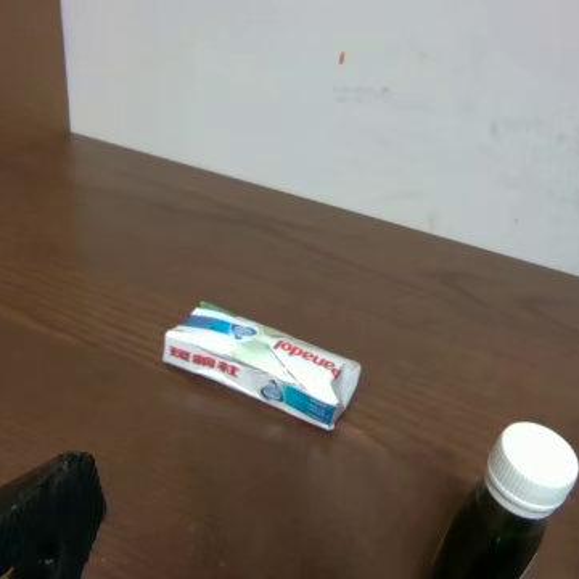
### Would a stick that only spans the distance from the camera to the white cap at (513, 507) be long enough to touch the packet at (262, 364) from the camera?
No.

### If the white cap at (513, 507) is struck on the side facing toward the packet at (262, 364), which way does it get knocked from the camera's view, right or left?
Right.

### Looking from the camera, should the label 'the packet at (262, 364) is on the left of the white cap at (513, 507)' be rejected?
No.

